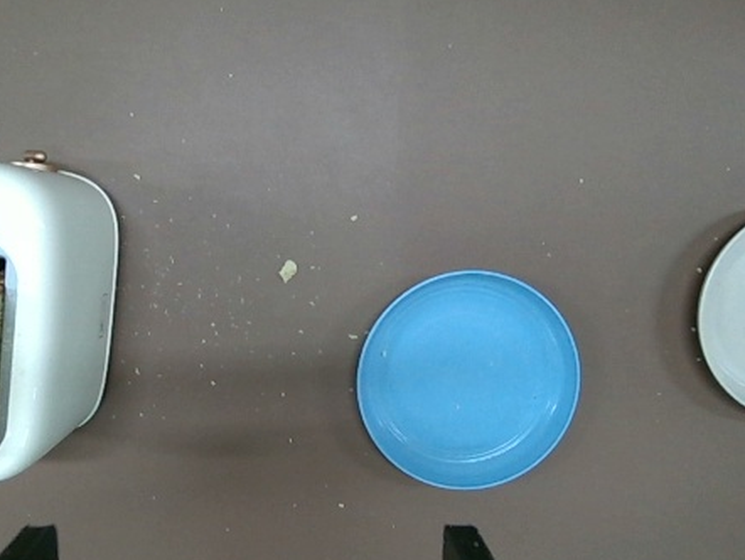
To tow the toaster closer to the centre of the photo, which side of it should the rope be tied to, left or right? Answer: right
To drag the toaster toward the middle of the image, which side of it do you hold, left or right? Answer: right
